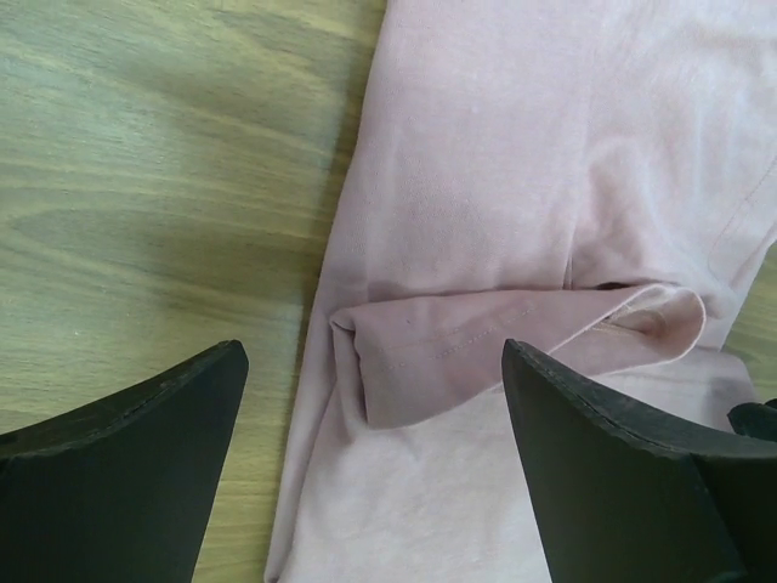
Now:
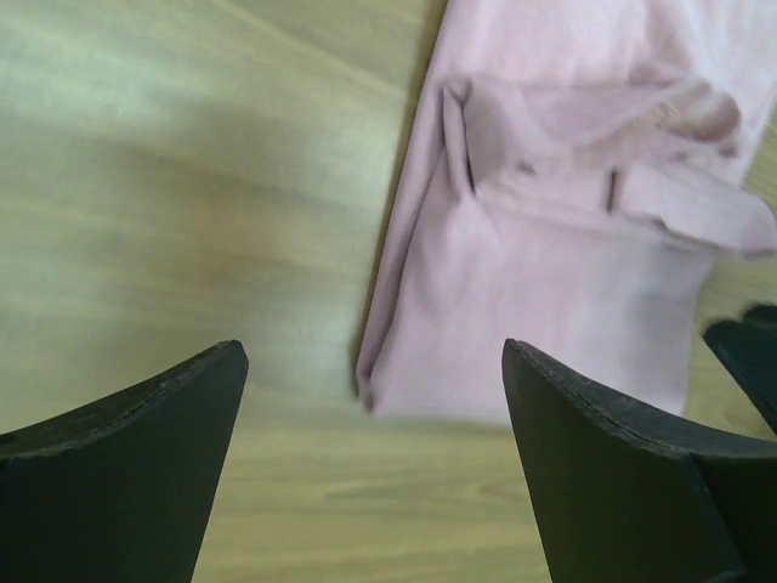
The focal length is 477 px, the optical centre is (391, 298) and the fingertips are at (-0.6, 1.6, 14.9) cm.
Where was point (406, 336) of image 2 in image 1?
[305, 565]
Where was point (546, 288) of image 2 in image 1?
[474, 492]
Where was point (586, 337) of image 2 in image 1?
[523, 538]
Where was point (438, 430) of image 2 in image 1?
out of view
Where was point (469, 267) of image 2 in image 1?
[374, 492]
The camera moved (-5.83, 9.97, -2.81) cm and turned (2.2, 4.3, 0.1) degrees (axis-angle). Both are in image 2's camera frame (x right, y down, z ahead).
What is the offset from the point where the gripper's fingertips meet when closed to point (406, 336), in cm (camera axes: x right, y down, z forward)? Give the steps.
Match in image 1: (305, 565)
Lens distortion: small
Without the rotation = (305, 565) rotated by (-2.2, -4.3, -0.1) degrees = (266, 595)
Disparity in y = 595 - 336 = 259 px
Pixels from centre = 595 - 298 = 297 px
Depth = (focal length · move down - pixels from centre · move ahead) / disparity = (477 · 9.97 - 297 · (-2.81)) / 259 = (4755.69 - (-834.57)) / 259 = 5590.26 / 259 = 21.6 cm
Right of the camera = (x - centre x) · depth / focal length = (406 - 391) · 21.6 / 477 = 0.7 cm
Down from the camera = (y - centre y) · depth / focal length = (336 - 298) · 21.6 / 477 = 1.7 cm
Offset = (right, down, depth) - fingertips = (0.7, 1.7, 21.6) - (-0.6, 1.6, 14.9) = (1.3, 0.1, 6.7) cm
Between the fingers? no
